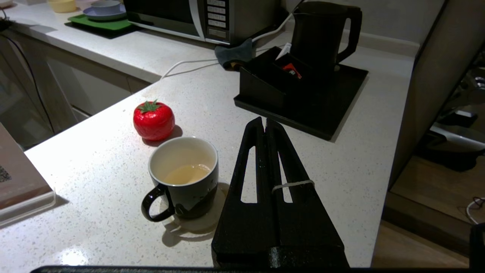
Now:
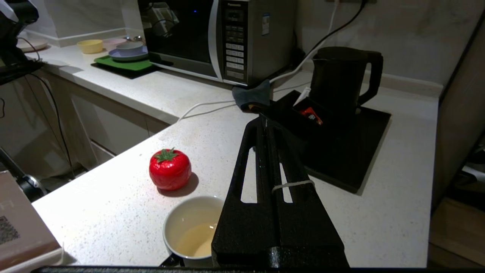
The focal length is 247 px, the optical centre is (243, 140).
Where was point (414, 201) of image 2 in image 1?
[381, 146]
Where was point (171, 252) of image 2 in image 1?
[157, 183]
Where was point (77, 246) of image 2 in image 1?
[68, 190]
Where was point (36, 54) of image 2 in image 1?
[2, 12]
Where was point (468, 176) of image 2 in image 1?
[439, 137]
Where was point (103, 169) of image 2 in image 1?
[88, 124]
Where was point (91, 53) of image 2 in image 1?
[63, 12]
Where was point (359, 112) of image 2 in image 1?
[338, 69]
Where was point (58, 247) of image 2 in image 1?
[50, 190]
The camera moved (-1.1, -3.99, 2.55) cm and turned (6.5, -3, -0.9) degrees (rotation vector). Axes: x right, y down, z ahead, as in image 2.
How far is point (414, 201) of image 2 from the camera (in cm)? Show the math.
Match in image 1: (381, 146)
Lens distortion: small
With the camera's turn undone = (381, 146) rotated by (-6.5, 3, 0.9) degrees = (400, 177)
Shift in y = 177 - 201 = -24 px
Pixels from centre = 177 - 140 = 37 px
Depth = (focal length × move down - pixels from centre × move ahead) / shift = (247 × (-3.99) - 37 × 2.55) / (-24) = (-985.53 - 94.35) / (-24) = -1079.88 / (-24) = 45.0 cm
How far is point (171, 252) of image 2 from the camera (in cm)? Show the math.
Match in image 1: (157, 183)
Lens distortion: small
With the camera's turn undone = (157, 183) rotated by (-6.5, 3, 0.9) degrees = (168, 210)
Shift in y = 210 - 252 = -42 px
Pixels from centre = 210 - 140 = 70 px
Depth = (focal length × move down - pixels from centre × move ahead) / shift = (247 × (-3.99) - 70 × 2.55) / (-42) = (-985.53 - 178.5) / (-42) = -1164.03 / (-42) = 27.7 cm
